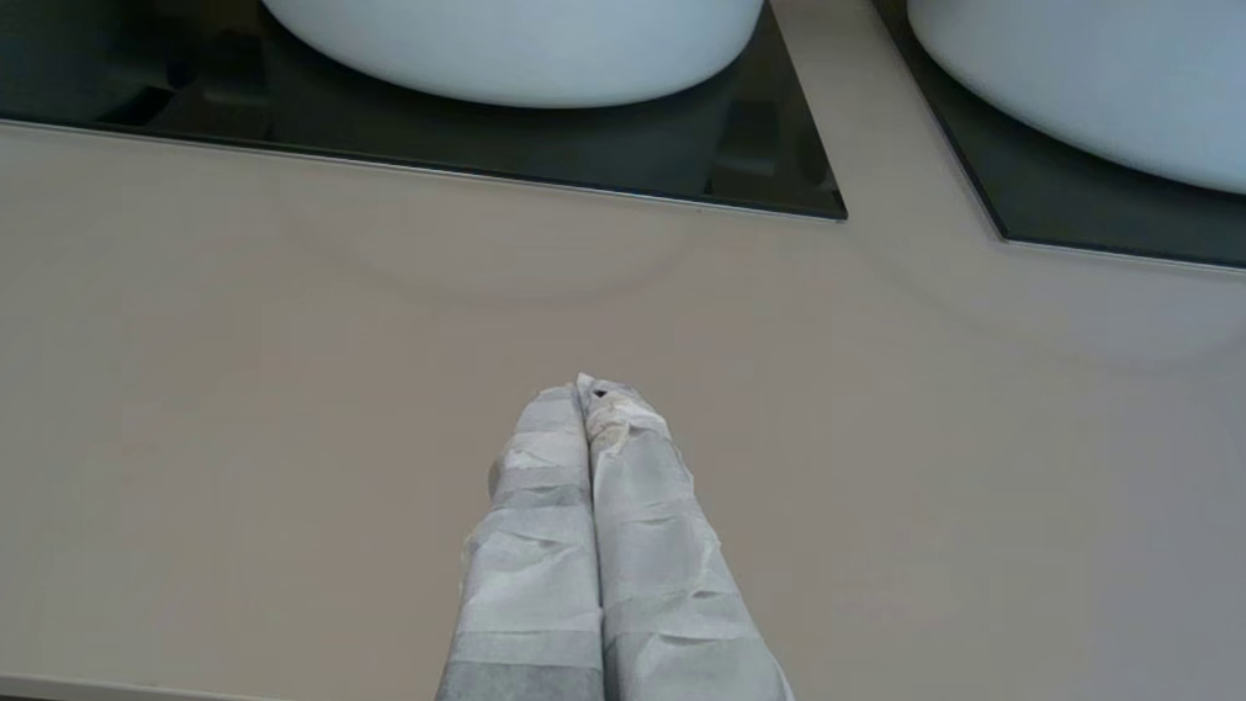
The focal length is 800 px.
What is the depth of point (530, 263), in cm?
37.3
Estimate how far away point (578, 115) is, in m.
0.454
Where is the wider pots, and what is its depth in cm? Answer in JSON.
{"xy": [517, 43], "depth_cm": 41.1}
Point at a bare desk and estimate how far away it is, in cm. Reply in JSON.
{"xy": [99, 430], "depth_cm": 29.5}
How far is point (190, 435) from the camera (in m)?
0.297
